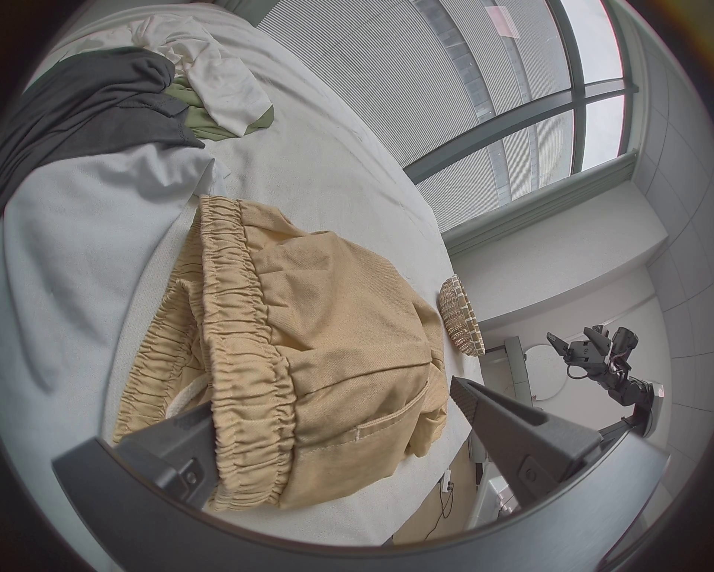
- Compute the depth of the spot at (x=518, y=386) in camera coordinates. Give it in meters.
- About 1.547 m from the camera.
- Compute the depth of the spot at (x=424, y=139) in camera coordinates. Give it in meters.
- About 1.088 m from the camera.
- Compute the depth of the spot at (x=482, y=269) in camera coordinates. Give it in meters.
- About 1.784 m from the camera.
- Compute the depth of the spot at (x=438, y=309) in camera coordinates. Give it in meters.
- About 0.544 m from the camera.
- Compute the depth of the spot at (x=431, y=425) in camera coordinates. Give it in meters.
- About 0.211 m from the camera.
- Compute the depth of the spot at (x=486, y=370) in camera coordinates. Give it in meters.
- About 2.000 m from the camera.
